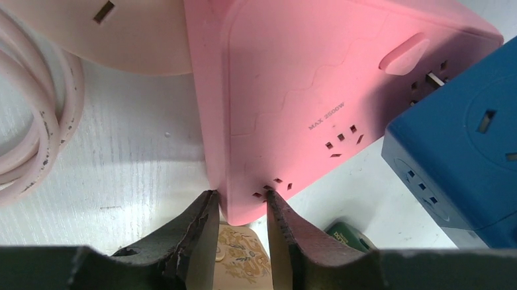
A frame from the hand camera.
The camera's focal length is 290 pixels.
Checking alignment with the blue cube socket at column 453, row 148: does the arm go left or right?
right
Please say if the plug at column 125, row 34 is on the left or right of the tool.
left
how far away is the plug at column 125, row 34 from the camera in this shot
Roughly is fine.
103 millimetres
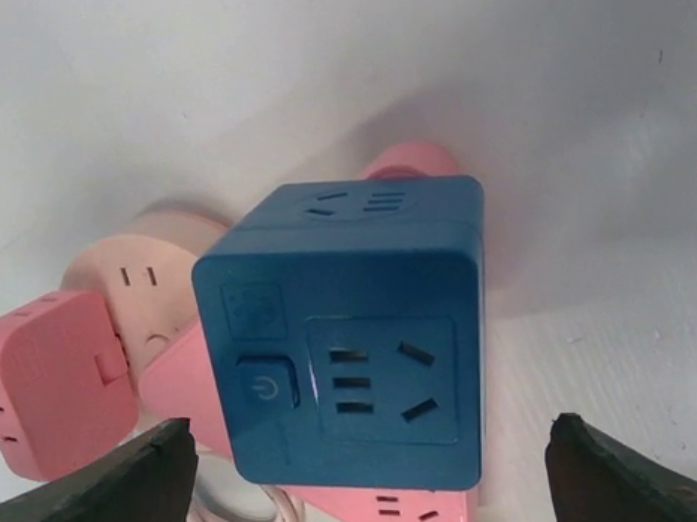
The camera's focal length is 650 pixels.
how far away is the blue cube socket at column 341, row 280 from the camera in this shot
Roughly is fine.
136 millimetres
